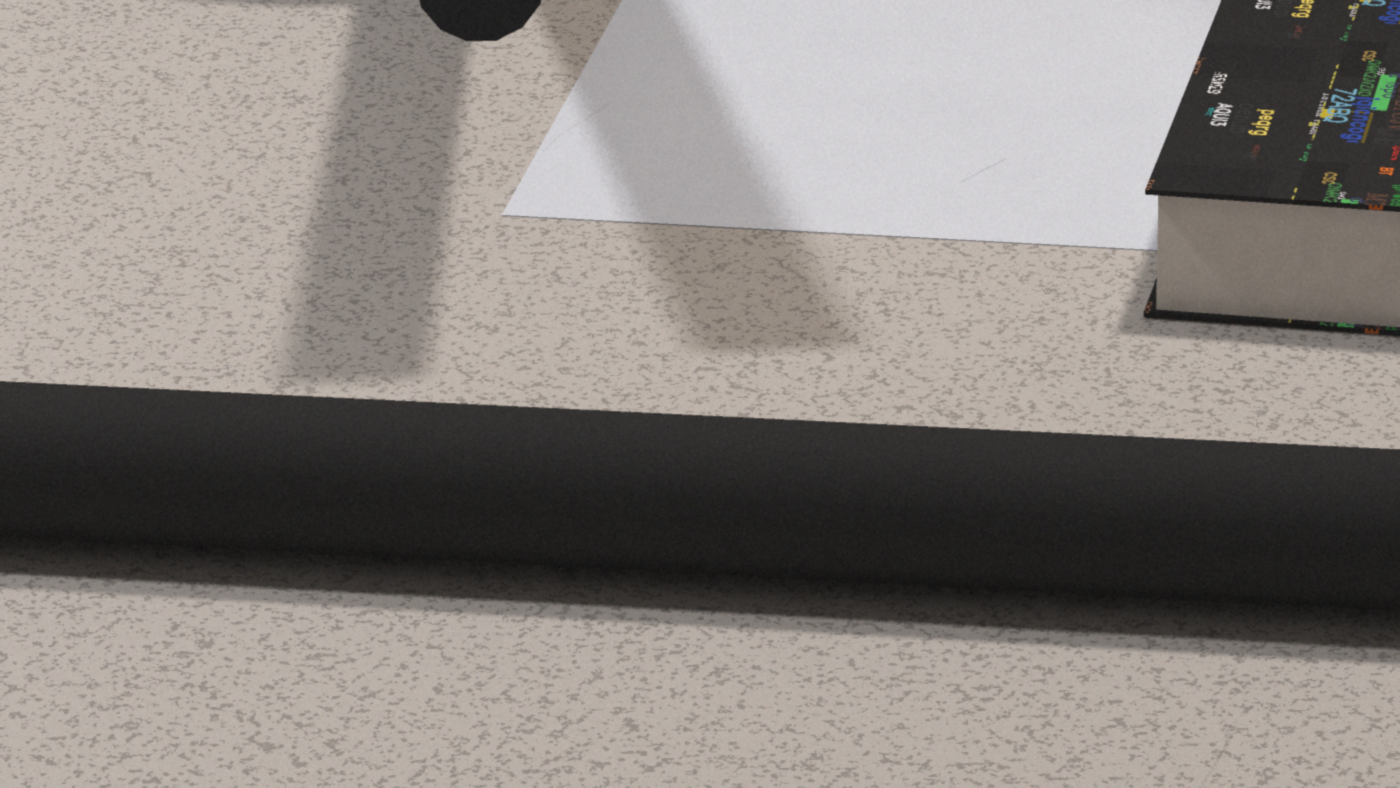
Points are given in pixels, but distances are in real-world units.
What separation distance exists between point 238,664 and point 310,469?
35mm

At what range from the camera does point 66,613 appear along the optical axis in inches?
32.98

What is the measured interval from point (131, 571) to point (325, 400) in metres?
0.04

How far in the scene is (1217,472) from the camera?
0.82 metres

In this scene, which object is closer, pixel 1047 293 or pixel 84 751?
pixel 84 751

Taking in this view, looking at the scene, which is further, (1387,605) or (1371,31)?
(1371,31)

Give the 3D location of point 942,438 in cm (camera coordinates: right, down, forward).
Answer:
(3.7, 0.7, 82.9)

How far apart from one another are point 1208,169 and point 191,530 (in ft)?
0.64

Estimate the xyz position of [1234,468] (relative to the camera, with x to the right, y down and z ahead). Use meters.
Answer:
(0.081, 0.011, 0.819)

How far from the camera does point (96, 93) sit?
103.7 centimetres

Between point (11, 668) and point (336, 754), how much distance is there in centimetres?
5.9

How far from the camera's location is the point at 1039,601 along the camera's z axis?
0.83 meters

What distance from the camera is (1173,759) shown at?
788mm

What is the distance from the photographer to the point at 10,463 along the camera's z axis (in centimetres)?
84.5

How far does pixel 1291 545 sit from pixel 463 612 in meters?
0.13

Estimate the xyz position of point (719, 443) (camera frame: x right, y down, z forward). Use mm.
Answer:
(3, 8, 831)

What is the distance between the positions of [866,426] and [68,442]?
12.4 cm

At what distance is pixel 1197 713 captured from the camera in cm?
80.1

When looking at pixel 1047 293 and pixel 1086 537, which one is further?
pixel 1047 293

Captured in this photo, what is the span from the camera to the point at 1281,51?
38.49 inches

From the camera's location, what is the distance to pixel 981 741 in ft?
2.60
